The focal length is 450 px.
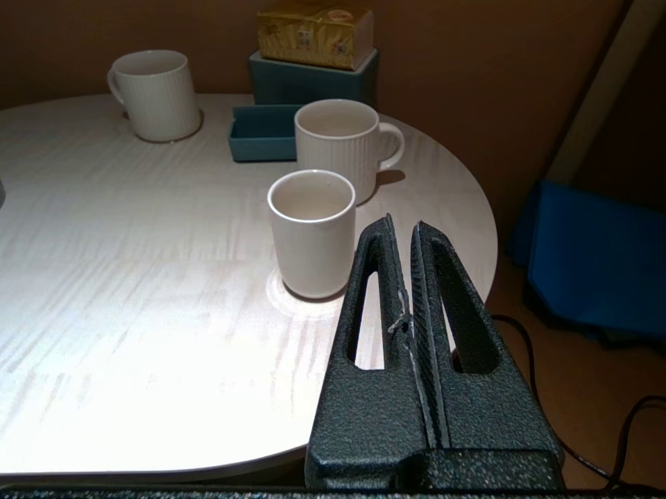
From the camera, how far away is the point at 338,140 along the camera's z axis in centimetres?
44.4

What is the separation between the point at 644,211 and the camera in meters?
0.71

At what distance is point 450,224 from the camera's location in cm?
46.7

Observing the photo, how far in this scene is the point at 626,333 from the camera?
2.126ft

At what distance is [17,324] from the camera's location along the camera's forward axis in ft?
1.34

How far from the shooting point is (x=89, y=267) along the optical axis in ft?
1.51

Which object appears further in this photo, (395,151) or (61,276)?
(395,151)

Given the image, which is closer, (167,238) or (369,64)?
(167,238)

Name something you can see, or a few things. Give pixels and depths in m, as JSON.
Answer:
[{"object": "small ribbed cup", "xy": [311, 231], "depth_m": 0.334}]

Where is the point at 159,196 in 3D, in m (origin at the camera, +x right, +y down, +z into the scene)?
(-0.203, -0.063, 0.544)

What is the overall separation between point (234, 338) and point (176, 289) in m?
0.09

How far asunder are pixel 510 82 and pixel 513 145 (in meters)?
0.12

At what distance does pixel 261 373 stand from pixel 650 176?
0.75m

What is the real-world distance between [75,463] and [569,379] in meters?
0.62

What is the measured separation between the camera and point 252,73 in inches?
24.99

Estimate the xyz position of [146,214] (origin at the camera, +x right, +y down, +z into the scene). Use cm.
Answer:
(-20.9, -4.0, 52.0)

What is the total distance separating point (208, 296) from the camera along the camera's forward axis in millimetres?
425

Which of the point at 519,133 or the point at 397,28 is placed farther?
the point at 519,133
